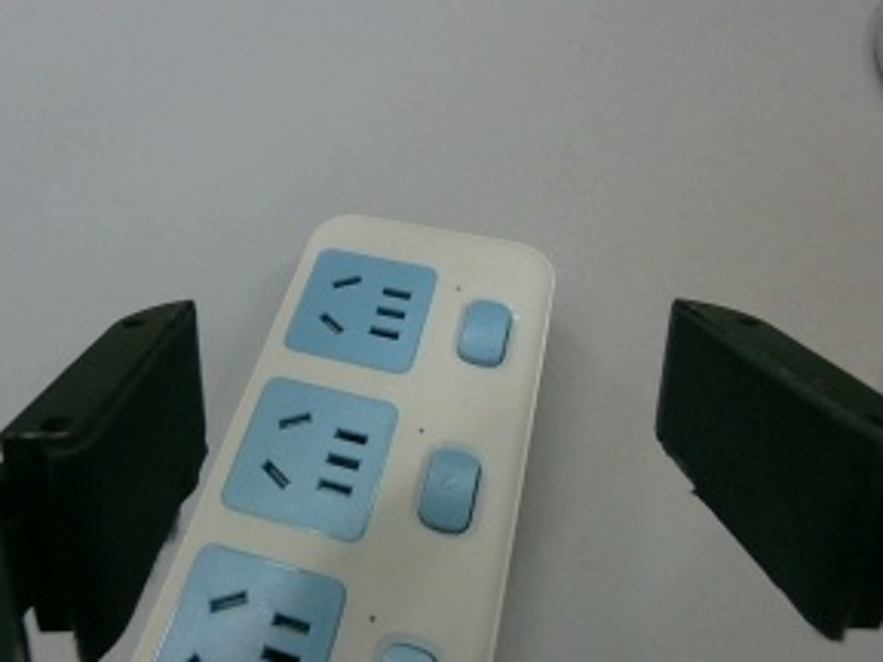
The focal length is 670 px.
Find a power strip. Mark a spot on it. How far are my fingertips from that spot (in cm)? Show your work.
Where the fingertips would meet: at (437, 338), depth ≈ 11.4 cm
Power strip: at (341, 562), depth ≈ 14.2 cm
Forward = object depth - fingertip depth = 14.2 - 11.4 = 2.8 cm
Right of the fingertips ≈ -1.8 cm
Down from the fingertips ≈ 5.0 cm
Straight-line distance = √(forward² + right² + down²) = √(2.8² + (-1.8)² + 5.0²) = 6.0 cm
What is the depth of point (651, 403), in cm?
19.0
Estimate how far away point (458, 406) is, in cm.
16.1
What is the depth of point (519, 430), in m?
0.157
